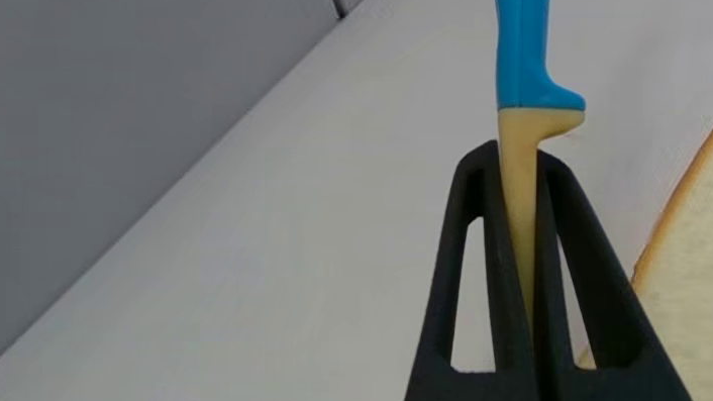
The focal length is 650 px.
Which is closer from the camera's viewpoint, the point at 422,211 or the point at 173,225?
the point at 422,211

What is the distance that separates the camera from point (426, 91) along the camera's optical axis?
238mm

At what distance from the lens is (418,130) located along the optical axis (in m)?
0.23

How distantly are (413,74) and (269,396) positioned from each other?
125 mm

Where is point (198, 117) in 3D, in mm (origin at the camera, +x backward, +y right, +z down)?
(-243, -54, -29)

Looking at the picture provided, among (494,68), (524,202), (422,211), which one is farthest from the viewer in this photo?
(494,68)

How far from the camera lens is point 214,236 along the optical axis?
0.748 ft

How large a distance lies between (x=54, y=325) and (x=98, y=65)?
84mm

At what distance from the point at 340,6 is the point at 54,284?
0.477 ft

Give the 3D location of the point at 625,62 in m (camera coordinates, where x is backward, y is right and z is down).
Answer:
(-0.219, 0.095, -0.049)

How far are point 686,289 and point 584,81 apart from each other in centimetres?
10.3

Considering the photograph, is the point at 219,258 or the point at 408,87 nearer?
the point at 219,258

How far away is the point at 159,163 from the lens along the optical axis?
23.9 cm

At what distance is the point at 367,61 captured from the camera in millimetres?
257

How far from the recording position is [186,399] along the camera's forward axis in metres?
0.20

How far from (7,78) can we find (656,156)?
0.618 ft

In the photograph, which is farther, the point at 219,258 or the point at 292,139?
the point at 292,139

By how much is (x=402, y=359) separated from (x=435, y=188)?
0.191 feet

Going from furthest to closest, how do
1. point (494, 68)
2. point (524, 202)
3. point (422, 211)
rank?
point (494, 68), point (422, 211), point (524, 202)

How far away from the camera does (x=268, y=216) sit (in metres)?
0.23

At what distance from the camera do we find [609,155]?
0.20 metres

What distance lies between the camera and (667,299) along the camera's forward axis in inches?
5.40

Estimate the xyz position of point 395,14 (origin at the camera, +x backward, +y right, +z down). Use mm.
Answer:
(-268, 17, -76)
